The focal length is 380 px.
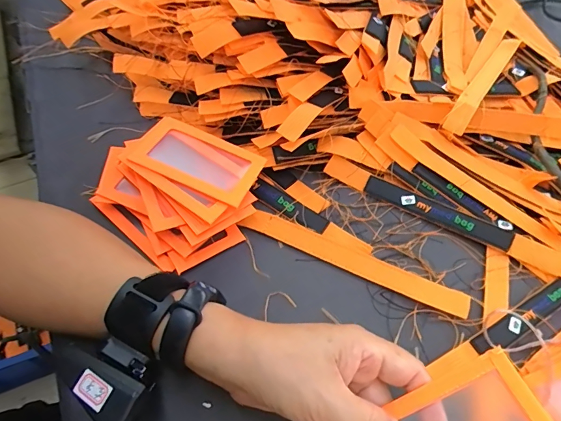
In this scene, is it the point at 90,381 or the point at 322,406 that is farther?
the point at 90,381

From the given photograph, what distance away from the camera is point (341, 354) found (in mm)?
229

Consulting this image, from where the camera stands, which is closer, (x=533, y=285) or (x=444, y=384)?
(x=444, y=384)

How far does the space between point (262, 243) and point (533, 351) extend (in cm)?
23.3

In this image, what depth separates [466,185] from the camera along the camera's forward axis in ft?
1.181

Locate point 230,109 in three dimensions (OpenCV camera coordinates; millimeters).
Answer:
(-48, -97, 368)

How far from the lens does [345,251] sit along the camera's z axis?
33.8cm

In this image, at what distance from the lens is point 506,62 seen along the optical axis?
1.440 ft

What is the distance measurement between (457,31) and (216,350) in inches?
18.38

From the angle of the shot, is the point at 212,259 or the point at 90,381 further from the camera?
the point at 212,259

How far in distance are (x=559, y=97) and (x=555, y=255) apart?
0.636ft

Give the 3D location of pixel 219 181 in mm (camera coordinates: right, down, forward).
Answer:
(-52, -25, 332)

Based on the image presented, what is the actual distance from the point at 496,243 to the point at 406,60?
0.209m

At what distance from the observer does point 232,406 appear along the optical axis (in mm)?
268

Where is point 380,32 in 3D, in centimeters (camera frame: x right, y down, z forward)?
(10.8, -19.1, 41.2)

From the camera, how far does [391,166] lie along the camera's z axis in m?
0.377

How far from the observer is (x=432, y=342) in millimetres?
303

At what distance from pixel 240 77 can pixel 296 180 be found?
0.111 m

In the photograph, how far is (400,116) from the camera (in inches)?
14.96

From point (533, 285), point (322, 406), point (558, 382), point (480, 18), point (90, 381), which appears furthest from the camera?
point (480, 18)

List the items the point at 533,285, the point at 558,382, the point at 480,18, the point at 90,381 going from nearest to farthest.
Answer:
1. the point at 90,381
2. the point at 558,382
3. the point at 533,285
4. the point at 480,18

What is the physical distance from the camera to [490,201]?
0.357m

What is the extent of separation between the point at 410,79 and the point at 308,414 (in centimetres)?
33.1
